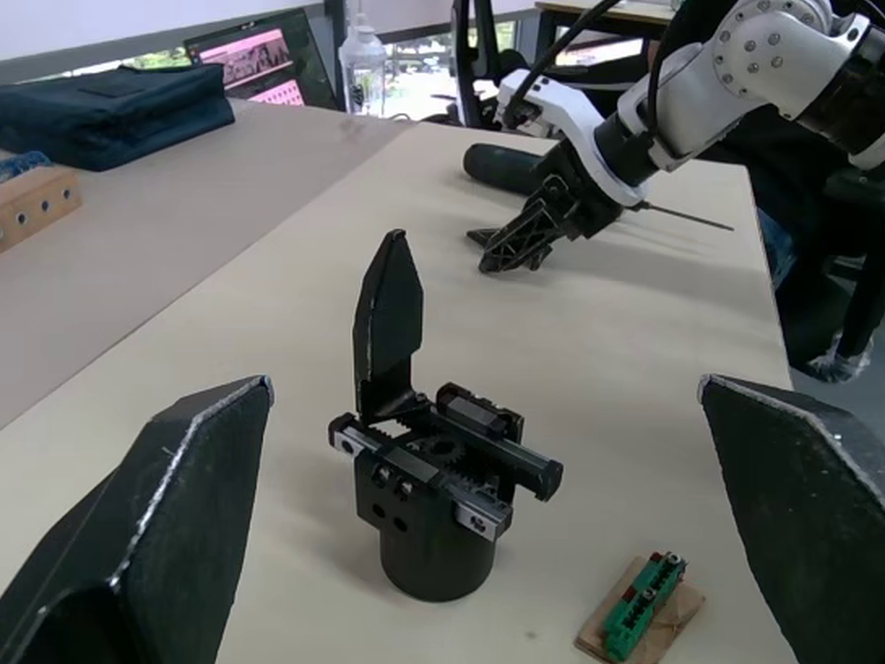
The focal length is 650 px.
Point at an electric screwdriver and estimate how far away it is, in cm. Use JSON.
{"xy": [512, 164], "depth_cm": 59.5}
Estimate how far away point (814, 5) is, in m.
0.319
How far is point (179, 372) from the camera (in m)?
0.369
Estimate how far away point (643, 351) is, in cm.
39.8
